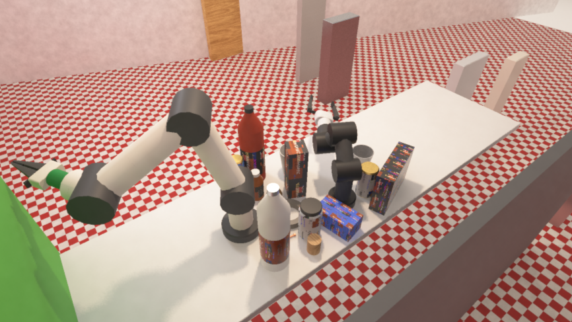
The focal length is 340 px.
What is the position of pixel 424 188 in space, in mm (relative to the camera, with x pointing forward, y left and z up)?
(1251, -510, -103)

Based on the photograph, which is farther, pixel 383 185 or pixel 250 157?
pixel 250 157

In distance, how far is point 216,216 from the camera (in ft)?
3.770

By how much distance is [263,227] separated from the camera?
2.856 feet

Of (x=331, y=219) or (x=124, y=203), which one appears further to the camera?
(x=124, y=203)

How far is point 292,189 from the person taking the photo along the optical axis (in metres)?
1.180

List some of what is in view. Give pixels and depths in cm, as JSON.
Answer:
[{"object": "cylinder", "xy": [314, 244], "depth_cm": 100.5}, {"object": "jar", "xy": [310, 217], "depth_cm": 99.8}, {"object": "bottle", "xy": [251, 141], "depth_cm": 112.9}]

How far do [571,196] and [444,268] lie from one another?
1.833 m

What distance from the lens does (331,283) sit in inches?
63.88

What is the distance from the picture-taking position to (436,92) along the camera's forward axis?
1770mm

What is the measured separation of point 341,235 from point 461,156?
2.210ft

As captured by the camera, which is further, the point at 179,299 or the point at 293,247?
the point at 293,247

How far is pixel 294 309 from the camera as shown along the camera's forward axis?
1.531 metres

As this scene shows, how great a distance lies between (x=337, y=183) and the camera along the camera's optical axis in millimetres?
1122

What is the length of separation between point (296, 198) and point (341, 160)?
9.25 inches

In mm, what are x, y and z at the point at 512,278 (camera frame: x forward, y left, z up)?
(1652, -1100, -567)

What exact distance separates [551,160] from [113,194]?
0.839 meters

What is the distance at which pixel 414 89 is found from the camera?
70.49 inches
